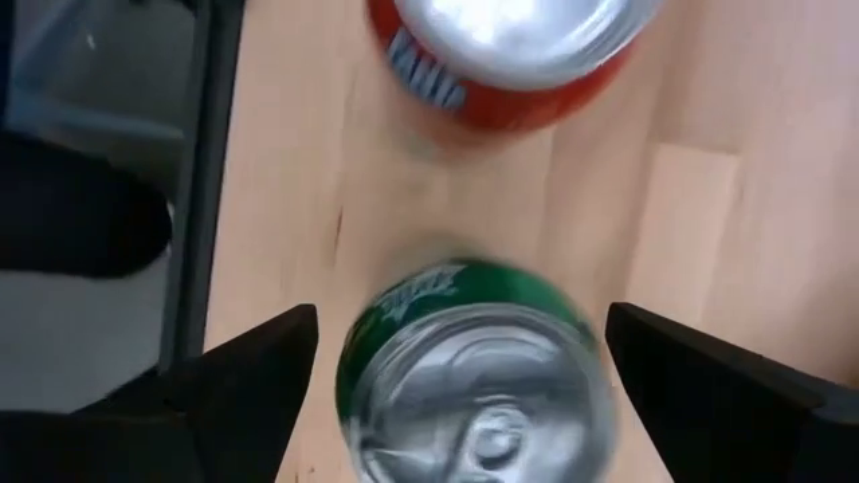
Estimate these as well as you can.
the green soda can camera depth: 85 mm
